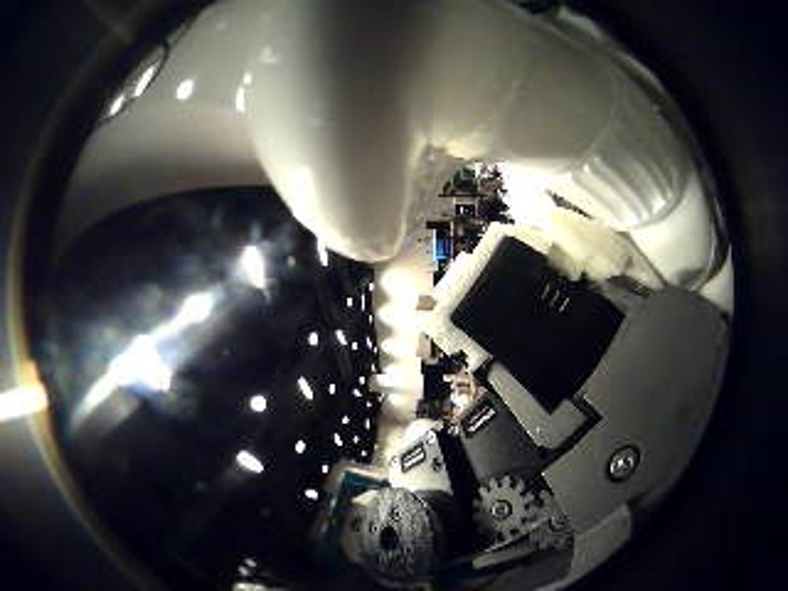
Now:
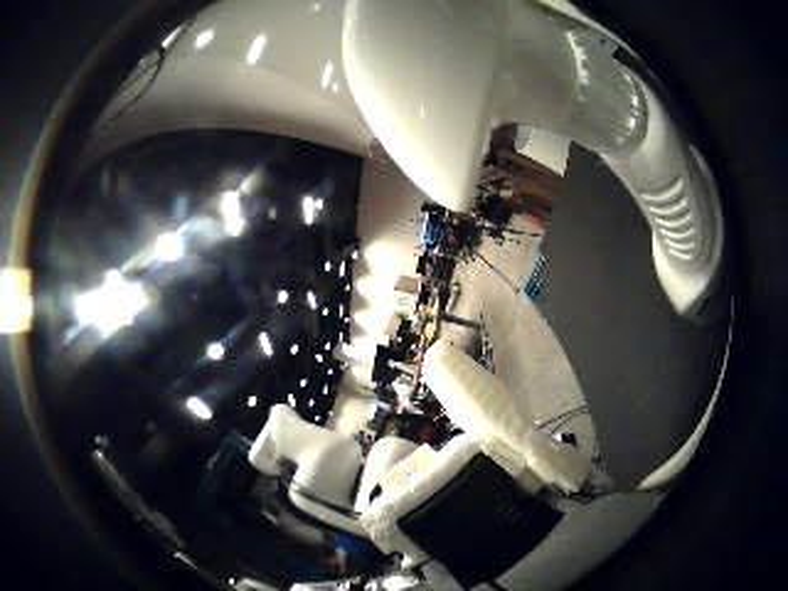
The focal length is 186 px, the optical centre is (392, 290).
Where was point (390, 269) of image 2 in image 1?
[407, 293]
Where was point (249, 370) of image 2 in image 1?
[293, 417]
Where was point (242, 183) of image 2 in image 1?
[259, 236]
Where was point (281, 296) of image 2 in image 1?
[313, 338]
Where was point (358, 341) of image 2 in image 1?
[390, 368]
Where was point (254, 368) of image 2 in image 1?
[297, 414]
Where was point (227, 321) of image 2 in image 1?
[264, 371]
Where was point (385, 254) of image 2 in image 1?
[399, 280]
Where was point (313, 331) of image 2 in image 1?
[347, 367]
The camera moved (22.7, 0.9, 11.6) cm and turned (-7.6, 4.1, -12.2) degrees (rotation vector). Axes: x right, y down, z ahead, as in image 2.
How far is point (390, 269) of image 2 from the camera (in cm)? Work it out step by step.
Match in image 1: (407, 293)
Lens distortion: small
With the camera's turn undone = (407, 293) rotated by (7.6, -4.1, 12.2) degrees = (395, 270)
Parallax in x = 395 − 390 = 5 px, too small to triangulate
Depth ≈ 589.2 cm
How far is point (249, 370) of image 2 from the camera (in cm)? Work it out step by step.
Match in image 1: (293, 417)
Lens distortion: too large to triangulate
Depth ≈ 313.6 cm
